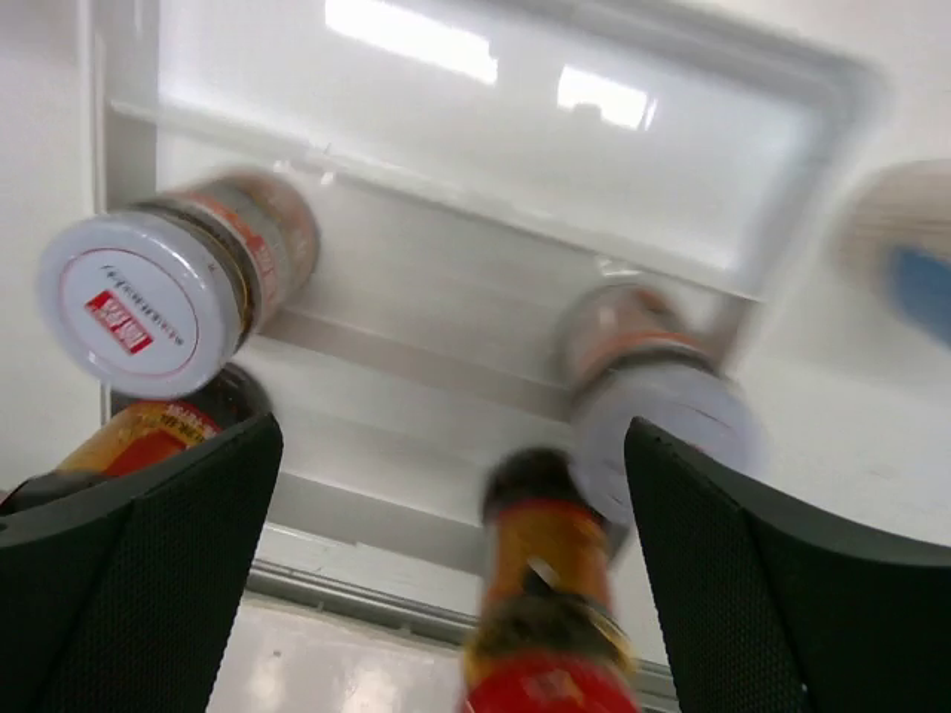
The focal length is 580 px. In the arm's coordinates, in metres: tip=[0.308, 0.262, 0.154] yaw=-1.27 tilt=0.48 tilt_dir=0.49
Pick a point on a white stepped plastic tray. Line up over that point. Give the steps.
White stepped plastic tray: pixel (494, 156)
Spot straight below the gripper: (492, 283)
Offset right in the image ≈ 0.000 m
Offset up in the image ≈ 0.057 m
Image right, in the arm's axes = (cos(yaw), sin(yaw)) = (cos(-1.27), sin(-1.27)) = (0.296, -0.955)
Image up, in the arm's axes = (-sin(yaw), cos(yaw)) = (0.955, 0.296)
Move = offset right * image right + offset up * image up = 0.000 * (0.296, -0.955) + 0.057 * (0.955, 0.296) = (0.054, 0.017) m
Goal = tip + move = (0.308, 0.262) + (0.054, 0.017) = (0.362, 0.279) m
Distance to move = sqrt(0.054^2 + 0.017^2) = 0.057 m
Lined up before the move (within 0.02 m)? 0.057 >= 0.02, so no
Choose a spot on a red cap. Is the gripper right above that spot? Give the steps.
Red cap: pixel (532, 684)
Spot straight below the gripper: (492, 283)
Offset right in the image ≈ 0.025 m
Offset up in the image ≈ -0.098 m
Image right, in the arm's axes = (cos(yaw), sin(yaw)) = (cos(-1.27), sin(-1.27)) = (0.296, -0.955)
Image up, in the arm's axes = (-sin(yaw), cos(yaw)) = (0.955, 0.296)
Move = offset right * image right + offset up * image up = 0.025 * (0.296, -0.955) + (-0.098) * (0.955, 0.296) = (-0.086, -0.053) m
Goal = tip + move = (0.308, 0.262) + (-0.086, -0.053) = (0.222, 0.209) m
Distance to move = sqrt((-0.086)^2 + (-0.053)^2) = 0.101 m
Lined up (within 0.02 m)? 0.101 >= 0.02, so no
